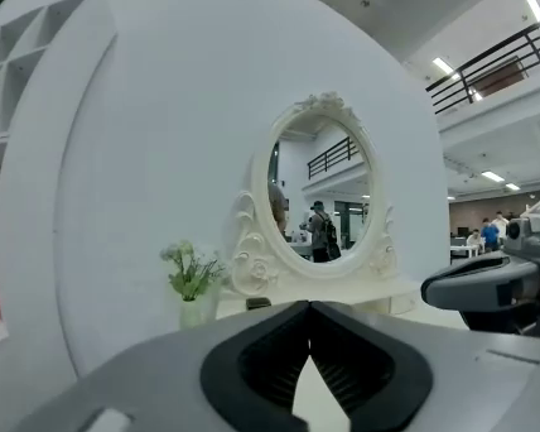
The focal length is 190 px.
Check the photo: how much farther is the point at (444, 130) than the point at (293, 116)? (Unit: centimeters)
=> 152.1 centimeters
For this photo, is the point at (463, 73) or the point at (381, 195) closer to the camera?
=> the point at (381, 195)
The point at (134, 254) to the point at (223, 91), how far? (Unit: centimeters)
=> 63.9 centimeters
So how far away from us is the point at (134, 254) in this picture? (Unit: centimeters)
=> 56.7 centimeters
